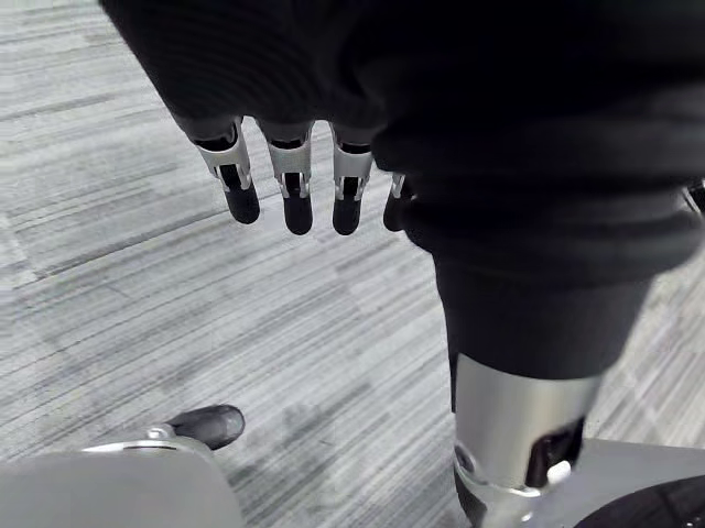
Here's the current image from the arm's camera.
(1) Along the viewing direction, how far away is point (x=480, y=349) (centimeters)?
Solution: approximately 6.3 cm
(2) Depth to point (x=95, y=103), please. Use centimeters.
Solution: approximately 62.9 cm
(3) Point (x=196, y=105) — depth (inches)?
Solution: approximately 2.8 in
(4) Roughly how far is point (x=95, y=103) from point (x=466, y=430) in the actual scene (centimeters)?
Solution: approximately 84.8 cm
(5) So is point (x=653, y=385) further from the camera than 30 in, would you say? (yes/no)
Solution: yes
